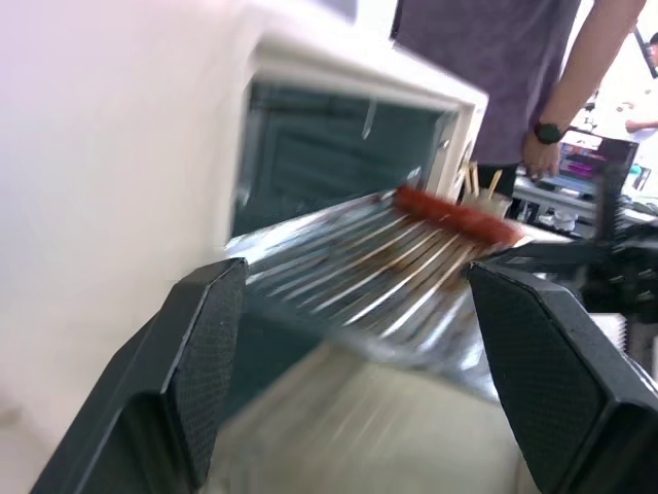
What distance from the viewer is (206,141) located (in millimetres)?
120

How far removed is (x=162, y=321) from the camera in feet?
0.233

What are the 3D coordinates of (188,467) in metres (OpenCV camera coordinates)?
(-0.023, 0.036, 0.066)

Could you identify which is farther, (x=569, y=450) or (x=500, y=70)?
(x=500, y=70)

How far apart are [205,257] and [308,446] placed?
0.142 m

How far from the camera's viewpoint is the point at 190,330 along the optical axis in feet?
0.223

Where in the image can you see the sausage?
(453,213)

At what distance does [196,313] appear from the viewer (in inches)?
2.82

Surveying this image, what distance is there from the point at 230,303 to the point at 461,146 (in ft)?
1.187

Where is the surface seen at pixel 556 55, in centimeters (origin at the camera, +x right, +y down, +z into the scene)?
(49.3, -42.1, 86.9)

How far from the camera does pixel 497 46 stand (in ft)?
2.861

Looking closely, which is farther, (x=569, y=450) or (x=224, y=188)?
(x=224, y=188)

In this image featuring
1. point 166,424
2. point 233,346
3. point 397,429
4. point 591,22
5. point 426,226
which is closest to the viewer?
point 166,424

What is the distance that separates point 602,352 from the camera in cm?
6.4

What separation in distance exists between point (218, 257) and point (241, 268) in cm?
3.2

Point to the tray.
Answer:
[381, 272]

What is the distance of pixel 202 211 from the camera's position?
0.413 ft

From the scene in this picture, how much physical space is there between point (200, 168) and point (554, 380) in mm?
105

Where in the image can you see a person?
(494, 62)

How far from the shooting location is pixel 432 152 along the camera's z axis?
0.407 metres
